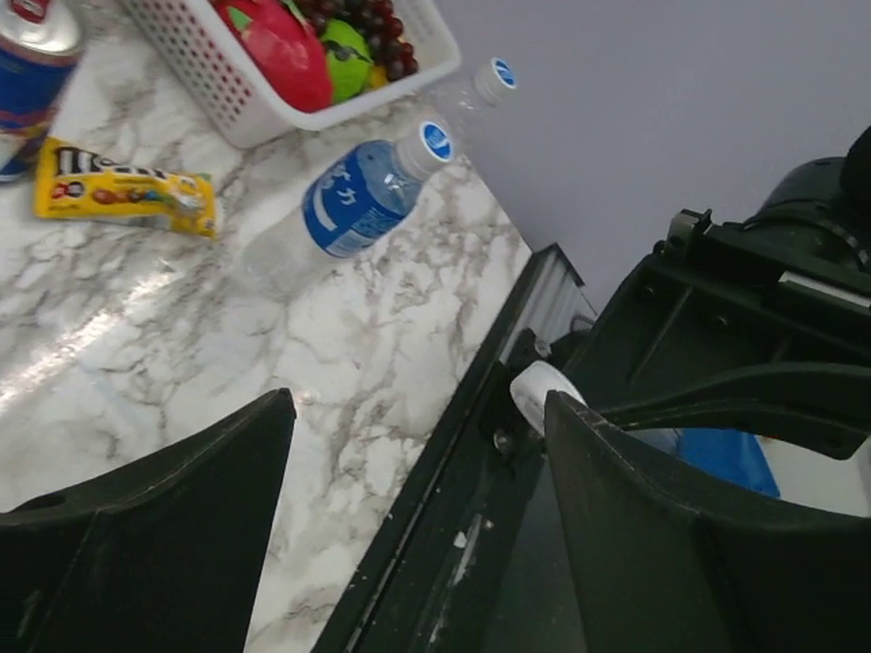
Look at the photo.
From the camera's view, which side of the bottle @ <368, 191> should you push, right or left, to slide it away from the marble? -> Left
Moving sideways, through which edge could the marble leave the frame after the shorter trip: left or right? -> Left
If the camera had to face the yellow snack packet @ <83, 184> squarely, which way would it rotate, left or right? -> Left
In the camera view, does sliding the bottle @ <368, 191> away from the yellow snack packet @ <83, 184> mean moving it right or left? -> Right
